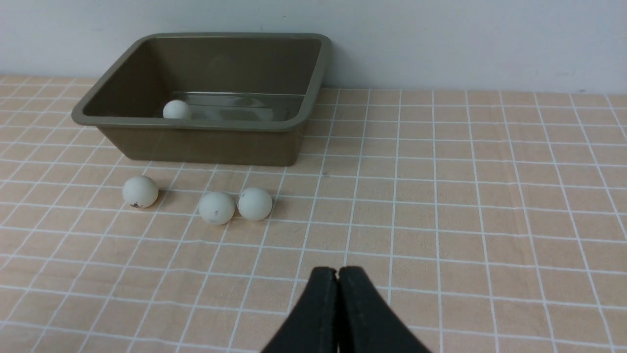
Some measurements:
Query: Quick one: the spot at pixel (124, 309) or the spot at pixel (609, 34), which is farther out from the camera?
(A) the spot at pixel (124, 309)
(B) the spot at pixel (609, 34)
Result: (B)
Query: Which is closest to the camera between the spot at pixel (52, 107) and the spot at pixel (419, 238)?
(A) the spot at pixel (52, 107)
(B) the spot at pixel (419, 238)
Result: (B)
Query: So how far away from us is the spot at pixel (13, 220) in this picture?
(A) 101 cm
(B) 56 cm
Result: (B)
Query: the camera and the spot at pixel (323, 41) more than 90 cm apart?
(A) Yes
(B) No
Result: (B)
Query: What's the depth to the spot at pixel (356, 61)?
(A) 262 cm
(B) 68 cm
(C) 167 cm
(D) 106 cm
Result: (B)
